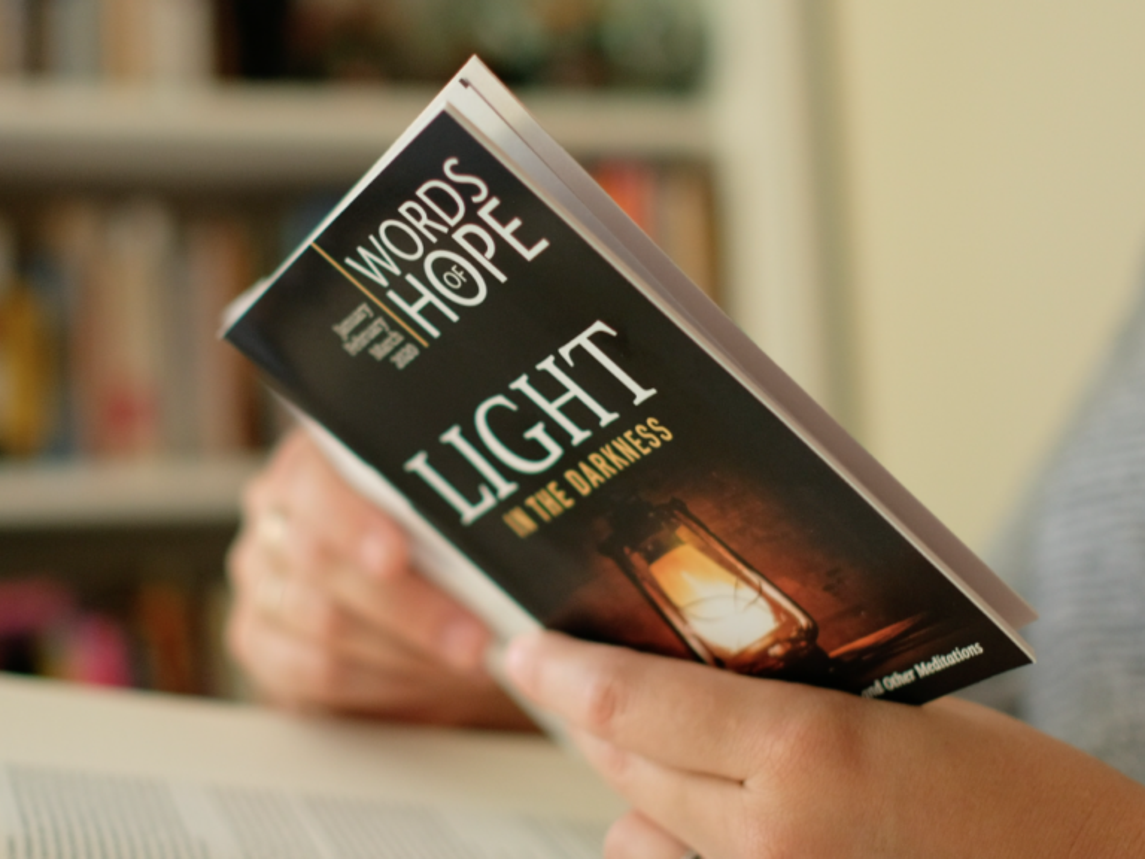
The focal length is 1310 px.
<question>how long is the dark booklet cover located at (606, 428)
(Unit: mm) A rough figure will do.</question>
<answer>165mm, roughly.</answer>
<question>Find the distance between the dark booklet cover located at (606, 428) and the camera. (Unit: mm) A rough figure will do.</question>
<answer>Estimated at 276mm.</answer>
